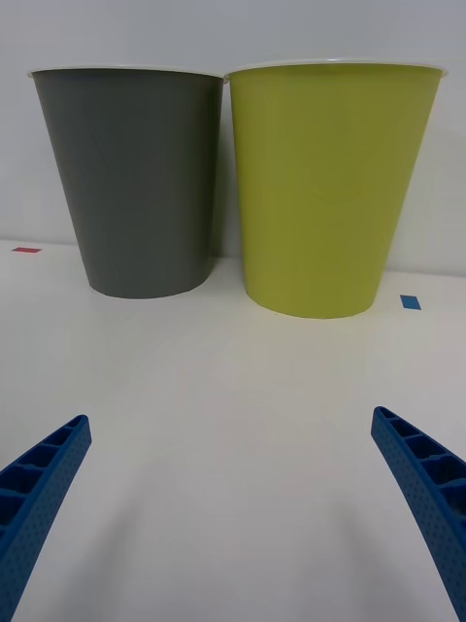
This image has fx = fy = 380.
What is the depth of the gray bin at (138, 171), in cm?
37.7
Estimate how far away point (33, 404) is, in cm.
27.8
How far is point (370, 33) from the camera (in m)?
0.411
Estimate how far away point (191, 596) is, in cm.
16.8
